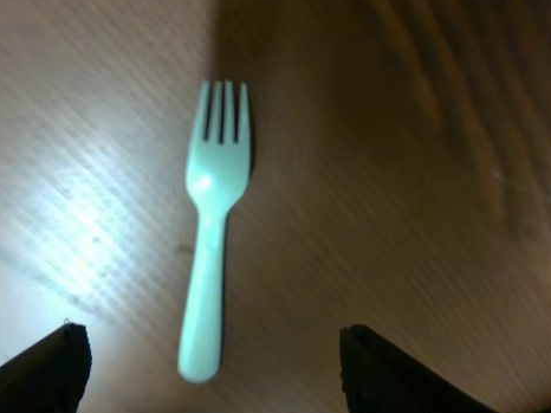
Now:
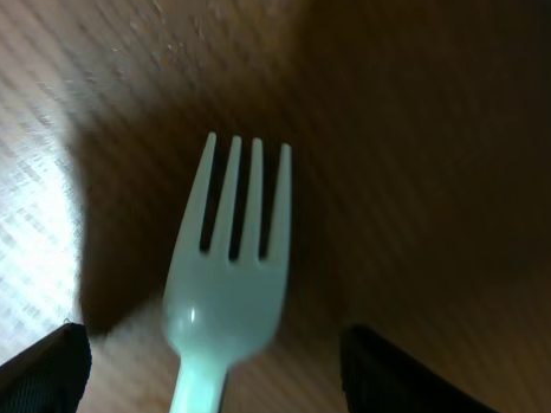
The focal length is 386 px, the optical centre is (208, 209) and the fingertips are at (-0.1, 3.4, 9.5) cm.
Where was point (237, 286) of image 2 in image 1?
[223, 158]
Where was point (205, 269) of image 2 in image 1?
[206, 151]
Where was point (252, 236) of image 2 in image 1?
[229, 132]
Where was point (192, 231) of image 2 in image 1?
[198, 132]
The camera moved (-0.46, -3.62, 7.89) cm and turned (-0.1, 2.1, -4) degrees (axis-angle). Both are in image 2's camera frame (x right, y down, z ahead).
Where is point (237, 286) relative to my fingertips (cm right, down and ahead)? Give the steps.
In image 1: (223, 158)
Lens distortion: small
With the camera's turn undone = (223, 158) rotated by (0.1, -2.1, 4) degrees = (212, 158)
Parallax in y = 158 - 286 = -128 px
Pixels from centre = 158 - 209 = -51 px
Depth = (focal length * move down - pixels from centre * move ahead) / parallax = (386 * (-3.62) - (-51) * 7.89) / (-128) = (-1397.32 - (-402.39)) / (-128) = -994.93 / (-128) = 7.8 cm
Right of the camera = (x - centre x) * depth / focal length = (237 - 208) * 7.8 / 386 = 0.6 cm
Down from the camera = (y - centre y) * depth / focal length = (286 - 209) * 7.8 / 386 = 1.6 cm
Offset = (right, down, depth) - fingertips = (0.6, 1.6, 7.8) - (-0.1, 3.4, 9.5) = (0.7, -1.8, -1.7) cm
Between the fingers? no
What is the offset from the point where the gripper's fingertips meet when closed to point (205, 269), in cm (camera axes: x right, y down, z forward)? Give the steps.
In image 1: (206, 151)
Lens distortion: small
With the camera's turn undone = (206, 151) rotated by (0.1, -2.1, 4) degrees = (196, 150)
Parallax in y = 150 - 269 = -119 px
Pixels from centre = 150 - 209 = -59 px
Depth = (focal length * move down - pixels from centre * move ahead) / parallax = (386 * (-3.62) - (-59) * 7.89) / (-119) = (-1397.32 - (-465.51)) / (-119) = -931.81 / (-119) = 7.8 cm
Right of the camera = (x - centre x) * depth / focal length = (205 - 208) * 7.8 / 386 = -0.1 cm
Down from the camera = (y - centre y) * depth / focal length = (269 - 209) * 7.8 / 386 = 1.2 cm
Offset = (right, down, depth) - fingertips = (-0.1, 1.2, 7.8) - (-0.1, 3.4, 9.5) = (0.0, -2.2, -1.7) cm
Between the fingers? no
